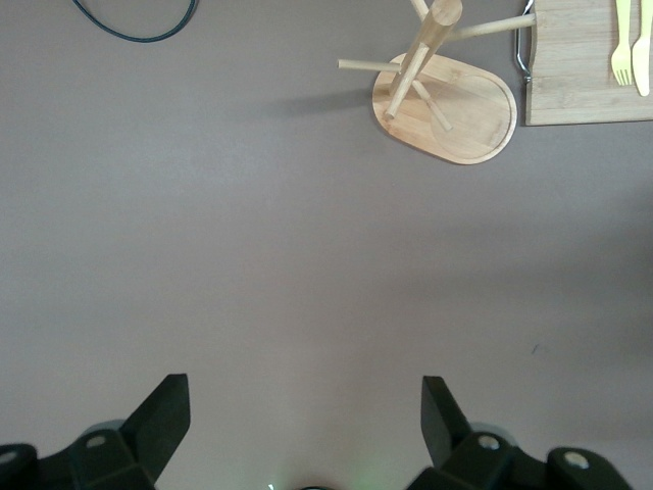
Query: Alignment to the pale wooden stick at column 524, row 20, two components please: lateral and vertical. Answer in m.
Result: right: 0.181 meters, then up: 0.246 meters
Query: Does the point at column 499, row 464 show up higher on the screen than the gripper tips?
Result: no
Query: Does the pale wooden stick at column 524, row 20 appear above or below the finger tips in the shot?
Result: above
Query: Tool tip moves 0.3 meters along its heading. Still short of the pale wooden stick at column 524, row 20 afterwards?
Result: no
